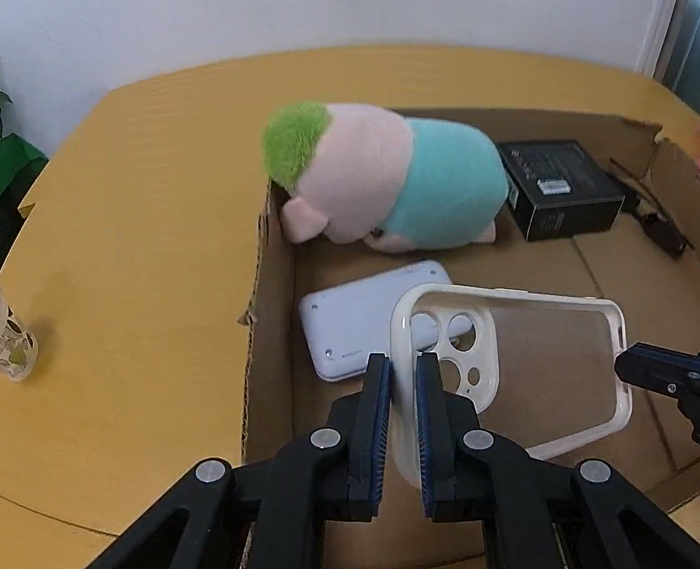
(1) Say the depth of pixel column 347, row 4. Tell me briefly.
Solution: Depth: 57.9 cm.
(2) Give me the difference in range between pixel column 489, row 102 and pixel column 283, row 363, the first being farther. Tell me briefly.
Solution: I'd say 25.4 cm.
(3) Estimate how far from the lens pixel column 95, row 257 is. Tell me briefly.
Solution: 33.2 cm.
(4) i need the depth for pixel column 143, row 259
Tell me briefly.
Solution: The depth is 32.6 cm.
